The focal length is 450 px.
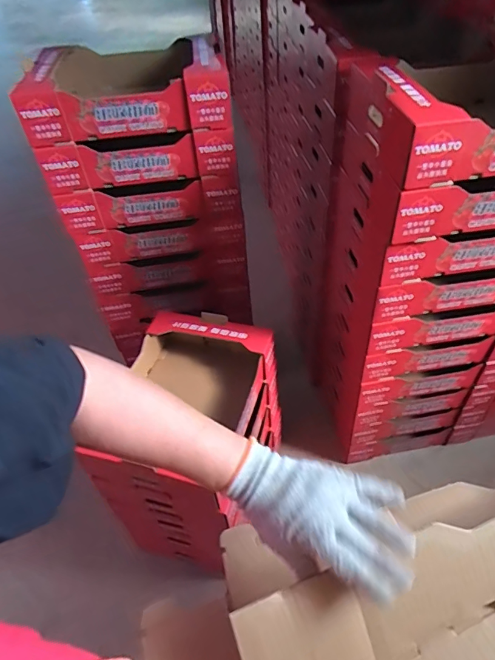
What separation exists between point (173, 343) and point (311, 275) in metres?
0.540

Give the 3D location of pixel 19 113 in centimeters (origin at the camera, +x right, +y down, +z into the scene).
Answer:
(-41.3, -39.3, 81.3)

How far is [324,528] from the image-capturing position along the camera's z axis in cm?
35.9

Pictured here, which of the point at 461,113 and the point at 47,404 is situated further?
the point at 461,113

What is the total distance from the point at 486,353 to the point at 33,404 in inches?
40.45

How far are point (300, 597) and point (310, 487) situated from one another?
86mm

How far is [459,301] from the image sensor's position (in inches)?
35.25

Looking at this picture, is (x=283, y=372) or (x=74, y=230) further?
(x=283, y=372)

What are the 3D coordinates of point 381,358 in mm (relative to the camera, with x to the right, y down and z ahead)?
(302, 63, 993)

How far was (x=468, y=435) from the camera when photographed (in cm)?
133.7

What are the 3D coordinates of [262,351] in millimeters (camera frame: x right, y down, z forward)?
(34, 48, 1012)

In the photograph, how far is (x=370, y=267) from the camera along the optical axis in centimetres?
94.7

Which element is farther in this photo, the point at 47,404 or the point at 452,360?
the point at 452,360

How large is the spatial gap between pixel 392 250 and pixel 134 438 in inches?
22.71

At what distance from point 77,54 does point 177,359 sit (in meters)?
0.687

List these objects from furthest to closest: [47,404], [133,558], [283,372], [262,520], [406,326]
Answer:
[283,372], [133,558], [406,326], [262,520], [47,404]

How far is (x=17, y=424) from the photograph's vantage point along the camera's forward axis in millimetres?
268

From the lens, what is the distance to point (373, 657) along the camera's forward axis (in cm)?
37.9

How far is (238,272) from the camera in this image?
1.193m

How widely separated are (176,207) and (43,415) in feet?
2.593

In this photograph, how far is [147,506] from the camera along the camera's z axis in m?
0.959

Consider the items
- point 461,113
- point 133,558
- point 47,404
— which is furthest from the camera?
point 133,558

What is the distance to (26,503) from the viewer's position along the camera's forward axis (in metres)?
0.289
